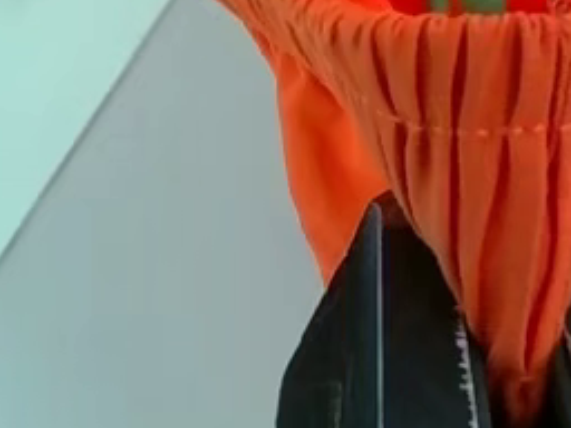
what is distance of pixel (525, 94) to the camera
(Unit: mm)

Approximately 59mm

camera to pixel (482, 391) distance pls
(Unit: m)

Approximately 0.060m

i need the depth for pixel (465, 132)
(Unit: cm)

Approximately 6.1cm

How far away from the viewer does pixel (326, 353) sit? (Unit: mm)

Approximately 65mm

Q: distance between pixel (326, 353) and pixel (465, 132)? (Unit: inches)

Approximately 0.7in

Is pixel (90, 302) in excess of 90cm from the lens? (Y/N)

N

